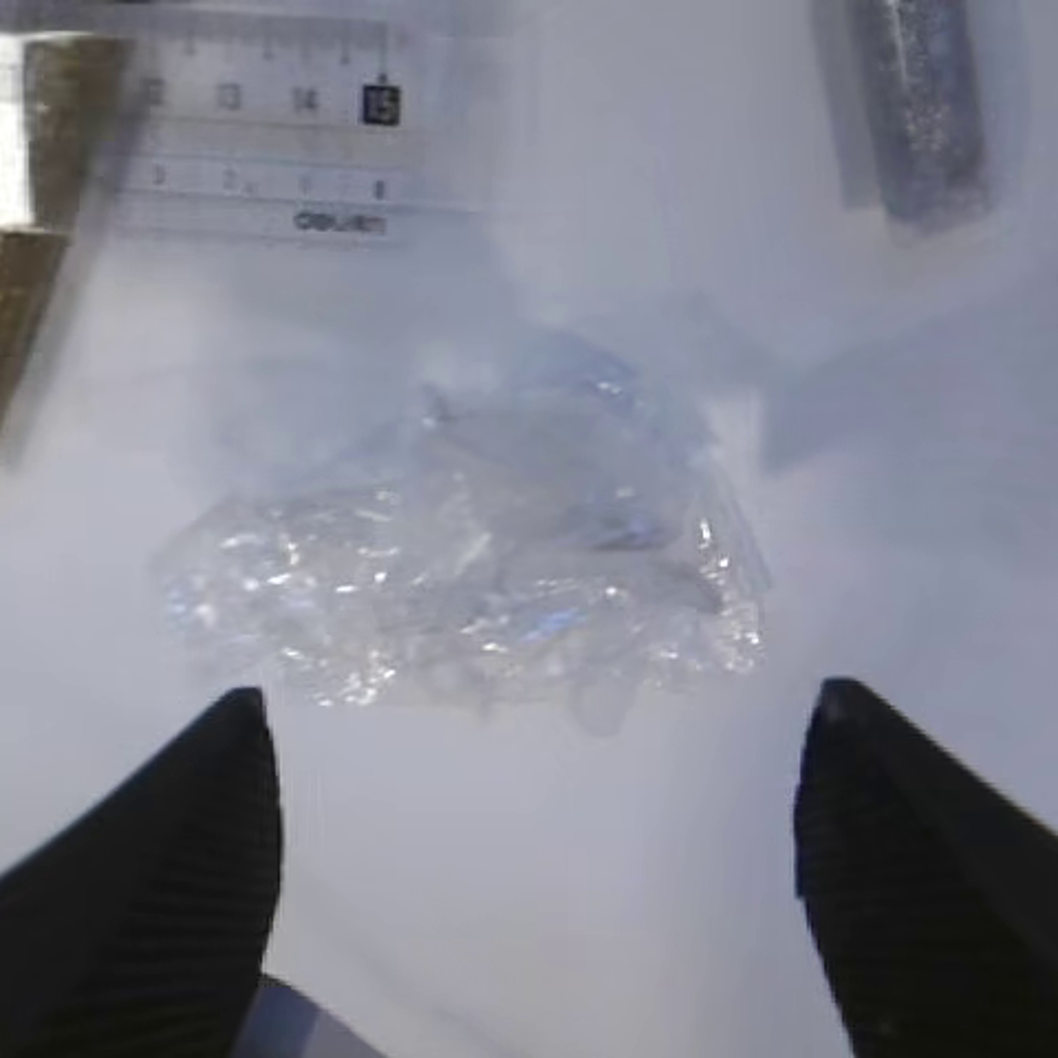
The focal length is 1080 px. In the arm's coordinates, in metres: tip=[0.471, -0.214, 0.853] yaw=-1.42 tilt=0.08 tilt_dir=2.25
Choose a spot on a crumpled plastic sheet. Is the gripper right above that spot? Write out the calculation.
Crumpled plastic sheet: pixel (472, 563)
Going straight down, the gripper lands at: (550, 478)
Gap right in the image ≈ -0.013 m
Gap up in the image ≈ -0.016 m
Image right, in the arm's axes = (cos(yaw), sin(yaw)) = (cos(-1.42), sin(-1.42)) = (0.150, -0.989)
Image up, in the arm's axes = (-sin(yaw), cos(yaw)) = (0.989, 0.150)
Move = gap right · image right + gap up · image up = -0.013 · (0.150, -0.989) + (-0.016) · (0.989, 0.150) = (-0.018, 0.010) m
New position = tip + move = (0.471, -0.214) + (-0.018, 0.010) = (0.453, -0.204) m
Length of the move = √((-0.018)² + 0.010²) = 0.021 m
Lined up (within 0.02 m)? 0.021 ≥ 0.02, so no
